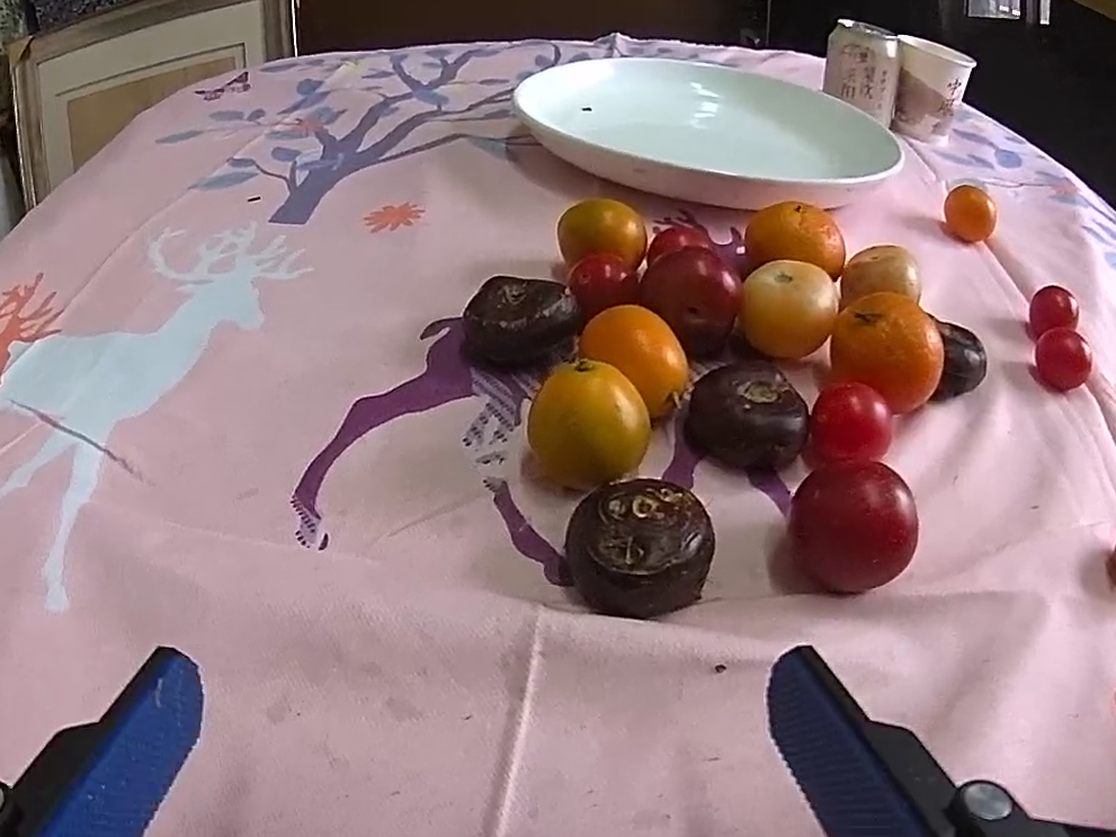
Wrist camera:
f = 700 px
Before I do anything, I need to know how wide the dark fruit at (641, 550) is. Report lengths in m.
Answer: approx. 0.040 metres
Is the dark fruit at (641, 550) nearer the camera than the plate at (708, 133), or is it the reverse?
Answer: the dark fruit
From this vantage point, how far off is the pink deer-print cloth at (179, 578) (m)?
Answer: approx. 0.192 metres
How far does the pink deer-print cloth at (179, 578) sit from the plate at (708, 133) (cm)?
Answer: approx. 43.7 centimetres
